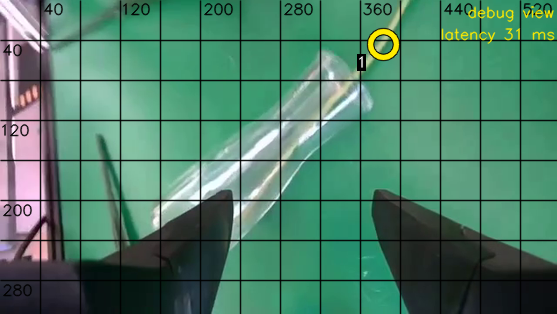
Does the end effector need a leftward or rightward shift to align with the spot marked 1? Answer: right
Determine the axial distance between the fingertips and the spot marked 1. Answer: about 91 millimeters
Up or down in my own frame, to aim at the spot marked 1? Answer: up
